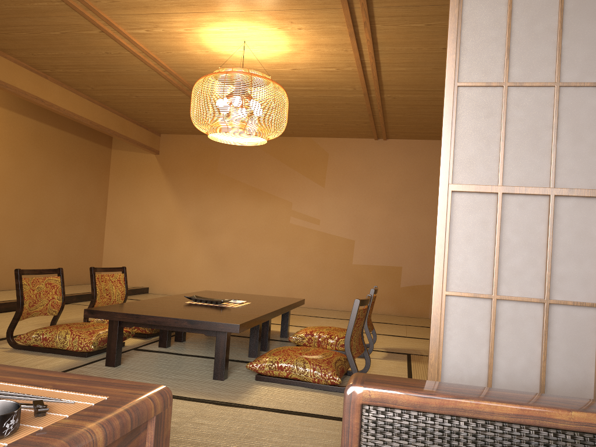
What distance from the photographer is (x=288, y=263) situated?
759 centimetres

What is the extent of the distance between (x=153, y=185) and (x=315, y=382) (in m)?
5.84

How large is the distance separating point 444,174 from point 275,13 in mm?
2761

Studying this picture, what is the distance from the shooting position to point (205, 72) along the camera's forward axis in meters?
5.09

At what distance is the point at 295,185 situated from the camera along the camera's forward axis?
25.0 ft

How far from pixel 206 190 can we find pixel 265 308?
4.41 meters

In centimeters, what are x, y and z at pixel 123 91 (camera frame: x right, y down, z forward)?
(-201, -164, 592)

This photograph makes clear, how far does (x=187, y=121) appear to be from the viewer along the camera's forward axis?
7.16 meters

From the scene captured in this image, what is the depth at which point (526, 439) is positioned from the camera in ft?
3.22

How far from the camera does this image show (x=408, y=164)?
731cm

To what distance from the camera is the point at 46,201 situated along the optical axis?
6.85 m

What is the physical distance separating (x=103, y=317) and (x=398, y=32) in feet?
9.56

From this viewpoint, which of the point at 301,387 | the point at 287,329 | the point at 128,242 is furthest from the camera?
the point at 128,242

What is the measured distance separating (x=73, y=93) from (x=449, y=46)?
5.55 metres

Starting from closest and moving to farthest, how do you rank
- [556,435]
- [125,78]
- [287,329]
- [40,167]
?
[556,435], [287,329], [125,78], [40,167]

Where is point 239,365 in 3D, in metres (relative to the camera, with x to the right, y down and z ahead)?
(-0.40, 0.89, 3.50)

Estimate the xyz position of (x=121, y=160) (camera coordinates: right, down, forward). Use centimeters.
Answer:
(-282, -117, 823)

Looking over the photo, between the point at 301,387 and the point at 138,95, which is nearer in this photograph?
the point at 301,387

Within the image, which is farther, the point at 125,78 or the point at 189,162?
the point at 189,162

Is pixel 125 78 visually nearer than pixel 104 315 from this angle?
No

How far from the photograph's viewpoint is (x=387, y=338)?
513cm

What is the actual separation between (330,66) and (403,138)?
287 cm

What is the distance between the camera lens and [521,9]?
2666 millimetres
